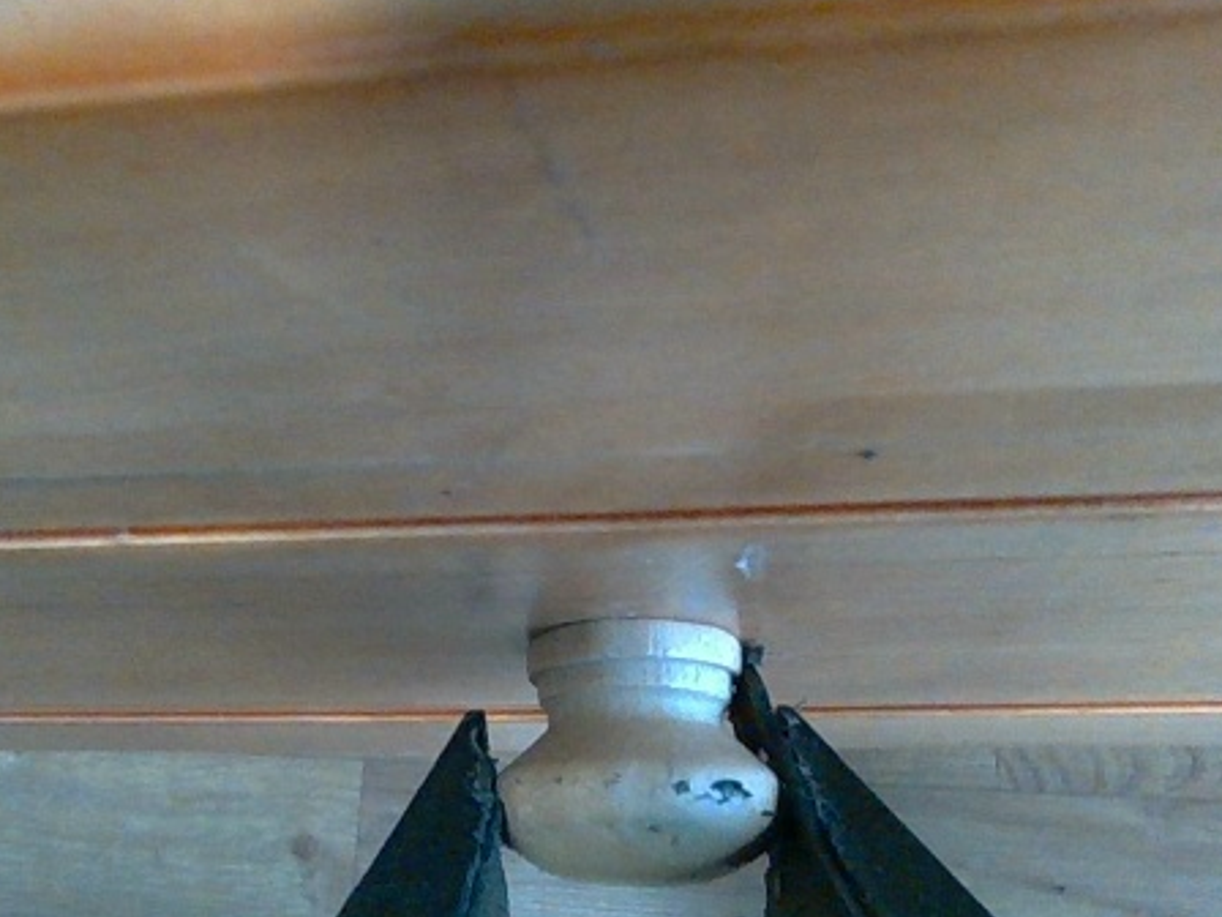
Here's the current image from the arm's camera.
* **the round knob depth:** 3 inches
